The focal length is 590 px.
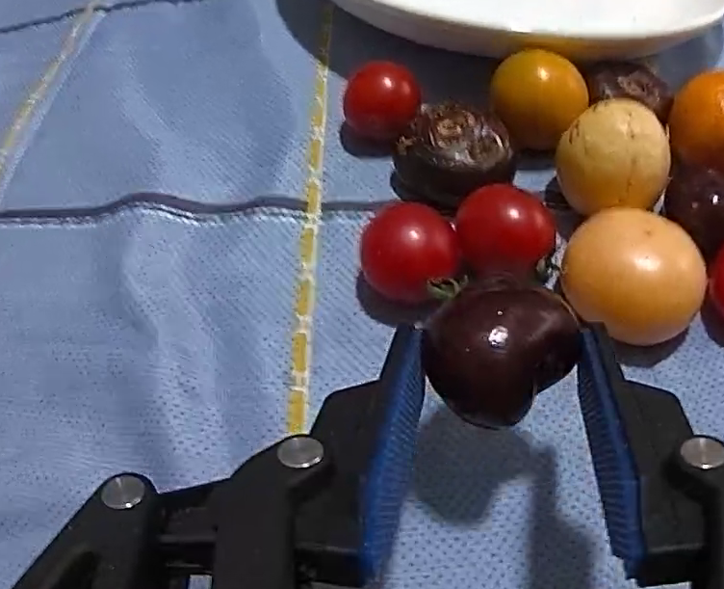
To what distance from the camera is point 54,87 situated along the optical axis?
265 millimetres

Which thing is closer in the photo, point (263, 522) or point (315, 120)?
point (263, 522)

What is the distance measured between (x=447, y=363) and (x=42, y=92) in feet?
0.87

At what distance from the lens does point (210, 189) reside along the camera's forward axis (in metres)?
0.21

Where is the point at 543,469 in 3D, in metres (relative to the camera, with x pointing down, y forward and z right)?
(0.047, 0.146, 0.045)

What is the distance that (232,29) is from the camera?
277 millimetres

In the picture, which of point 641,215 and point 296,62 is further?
point 296,62

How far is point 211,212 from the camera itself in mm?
207

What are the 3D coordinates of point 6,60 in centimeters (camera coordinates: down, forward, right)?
(-12.3, 29.0, -22.3)

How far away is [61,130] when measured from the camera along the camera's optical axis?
0.801 ft

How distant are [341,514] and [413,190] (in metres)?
0.14

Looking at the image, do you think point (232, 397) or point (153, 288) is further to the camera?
point (153, 288)

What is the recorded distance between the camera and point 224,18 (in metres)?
0.28

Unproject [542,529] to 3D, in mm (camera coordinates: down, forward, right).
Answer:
(61, 137, 42)

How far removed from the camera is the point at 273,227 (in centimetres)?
20.2

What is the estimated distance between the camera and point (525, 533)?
0.14m

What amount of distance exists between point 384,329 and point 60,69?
234mm

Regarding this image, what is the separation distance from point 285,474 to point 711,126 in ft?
0.60

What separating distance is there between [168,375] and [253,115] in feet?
0.39

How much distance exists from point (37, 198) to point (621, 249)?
0.728ft

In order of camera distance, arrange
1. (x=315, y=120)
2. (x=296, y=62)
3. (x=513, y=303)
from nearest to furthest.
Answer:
(x=513, y=303) → (x=315, y=120) → (x=296, y=62)

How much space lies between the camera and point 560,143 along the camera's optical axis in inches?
7.20

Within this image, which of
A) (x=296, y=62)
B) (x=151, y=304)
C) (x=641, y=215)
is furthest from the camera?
(x=296, y=62)
